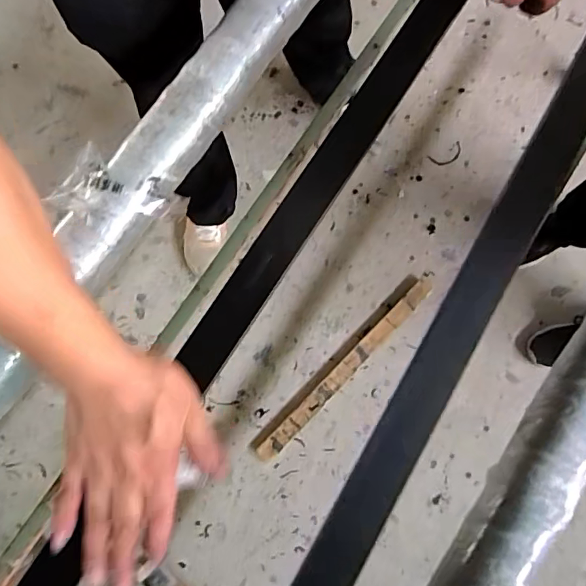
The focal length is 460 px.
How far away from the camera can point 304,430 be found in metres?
1.148

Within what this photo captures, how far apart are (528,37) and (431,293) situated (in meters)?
0.851

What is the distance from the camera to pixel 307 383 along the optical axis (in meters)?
1.159

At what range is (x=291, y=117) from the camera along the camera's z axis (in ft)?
4.222

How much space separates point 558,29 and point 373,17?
1.777 ft

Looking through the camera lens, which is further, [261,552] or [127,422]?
[261,552]

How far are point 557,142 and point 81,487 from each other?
1.683 ft

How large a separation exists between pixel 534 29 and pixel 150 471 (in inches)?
62.84

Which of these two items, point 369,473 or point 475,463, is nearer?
point 369,473

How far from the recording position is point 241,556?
3.624 feet

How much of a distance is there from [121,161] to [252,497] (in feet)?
3.045

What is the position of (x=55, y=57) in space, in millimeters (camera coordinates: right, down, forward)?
(-683, -676, 1329)

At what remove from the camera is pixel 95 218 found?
42.7 centimetres

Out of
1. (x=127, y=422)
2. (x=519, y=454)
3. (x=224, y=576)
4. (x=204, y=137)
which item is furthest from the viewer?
(x=224, y=576)

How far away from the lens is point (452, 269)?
1219 millimetres

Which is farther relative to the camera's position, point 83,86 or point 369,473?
point 83,86

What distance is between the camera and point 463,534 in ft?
1.353

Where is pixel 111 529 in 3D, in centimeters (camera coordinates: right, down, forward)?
(-14.4, 18.8, 37.1)

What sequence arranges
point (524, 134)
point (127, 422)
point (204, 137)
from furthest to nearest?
1. point (524, 134)
2. point (204, 137)
3. point (127, 422)

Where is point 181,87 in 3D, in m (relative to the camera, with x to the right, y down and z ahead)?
(-0.108, -0.199, 0.448)

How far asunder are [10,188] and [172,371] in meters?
0.168

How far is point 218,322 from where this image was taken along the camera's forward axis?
41.5 centimetres

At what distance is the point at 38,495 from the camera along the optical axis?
1.136 metres
